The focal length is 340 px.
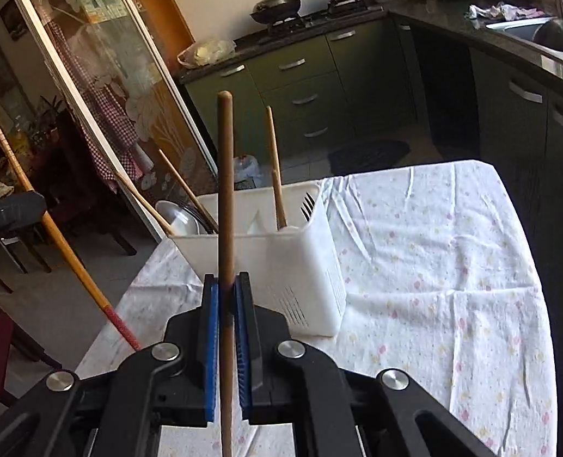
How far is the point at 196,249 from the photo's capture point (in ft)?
0.980

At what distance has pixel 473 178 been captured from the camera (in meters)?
0.449

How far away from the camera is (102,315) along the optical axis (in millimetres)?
1588

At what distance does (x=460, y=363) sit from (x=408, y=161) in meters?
1.664

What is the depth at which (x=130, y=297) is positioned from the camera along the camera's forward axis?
0.498 m

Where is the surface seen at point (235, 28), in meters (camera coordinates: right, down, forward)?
(-0.272, -1.388, 2.026)

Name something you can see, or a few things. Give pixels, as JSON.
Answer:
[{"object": "darker chopstick", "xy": [225, 195]}]

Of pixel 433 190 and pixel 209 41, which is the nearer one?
pixel 433 190

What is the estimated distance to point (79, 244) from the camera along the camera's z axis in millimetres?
2332

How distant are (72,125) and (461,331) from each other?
1864 millimetres

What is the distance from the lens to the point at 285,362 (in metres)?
0.079

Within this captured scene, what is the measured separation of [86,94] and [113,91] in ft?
0.632

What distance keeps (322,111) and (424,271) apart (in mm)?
1673

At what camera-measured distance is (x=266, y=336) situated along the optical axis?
3.60 inches

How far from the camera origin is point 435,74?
121.2 centimetres

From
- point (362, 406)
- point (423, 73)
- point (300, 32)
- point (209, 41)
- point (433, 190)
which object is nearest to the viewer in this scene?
point (362, 406)

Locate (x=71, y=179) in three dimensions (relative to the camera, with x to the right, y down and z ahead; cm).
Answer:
(-145.4, -33.1, 199.8)

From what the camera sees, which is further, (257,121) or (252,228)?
(257,121)
